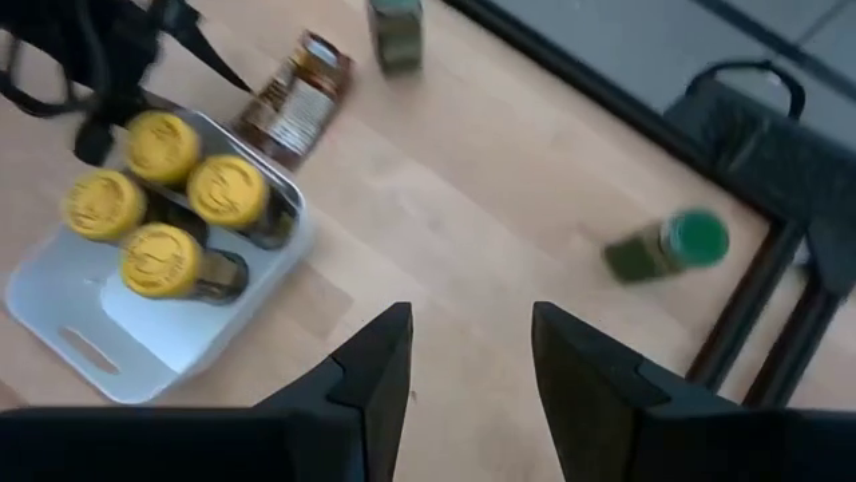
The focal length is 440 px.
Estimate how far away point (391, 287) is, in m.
0.398
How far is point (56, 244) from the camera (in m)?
0.323
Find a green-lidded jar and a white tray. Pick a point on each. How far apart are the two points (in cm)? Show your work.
Green-lidded jar: pixel (682, 245), depth ≈ 30.6 cm
White tray: pixel (158, 339), depth ≈ 37.8 cm
Difference in the image plane ≈ 42.6 cm
Depth difference = 37.8 − 30.6 = 7.2 cm
Straight-line distance = √(difference in the image plane² + depth difference²) = √(42.6² + 7.2²) = 43.2 cm
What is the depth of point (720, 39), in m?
1.398
